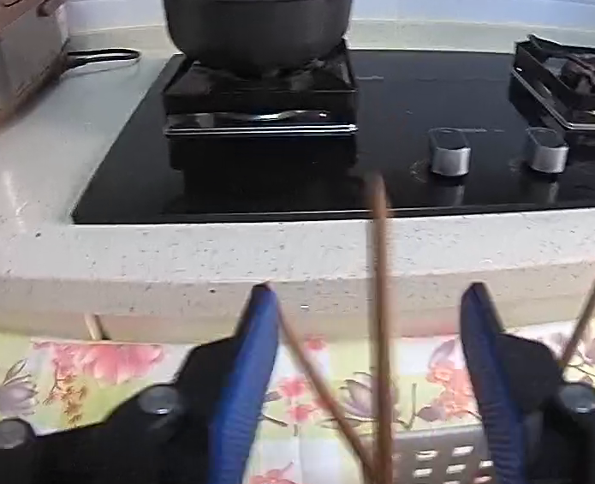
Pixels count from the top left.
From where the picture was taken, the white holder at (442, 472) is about 9.4 inches away.
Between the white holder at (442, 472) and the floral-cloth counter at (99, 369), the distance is 12.5 inches.
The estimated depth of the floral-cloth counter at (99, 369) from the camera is 17.3 inches.
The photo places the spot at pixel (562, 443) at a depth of 3.1 inches.
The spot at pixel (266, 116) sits 22.2 inches from the camera.
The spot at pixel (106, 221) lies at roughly 17.5 inches from the camera.
